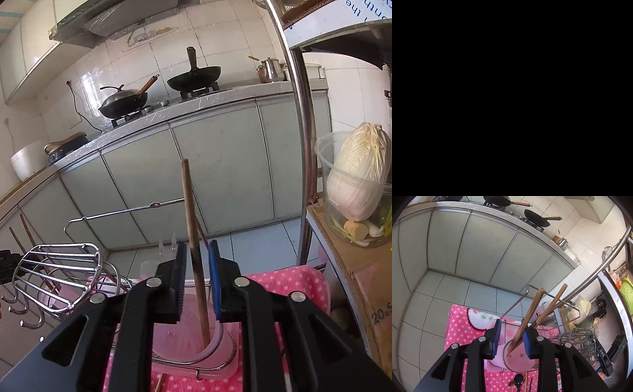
> Range to the pink dotted cloth near <460, 331>? [inches] Number only.
9.1
> Estimate depth: pixel <481, 347>. [inches] Number only.
2.7
> Camera-to-pink cup near <520, 360> range? [inches] Number only.
5.0
> Need the closer of pixel <484, 316> and pixel <456, 241> to the camera.
pixel <484, 316>
> What's the distance to pixel <483, 277> from the camera position? [inches] Number only.
36.8
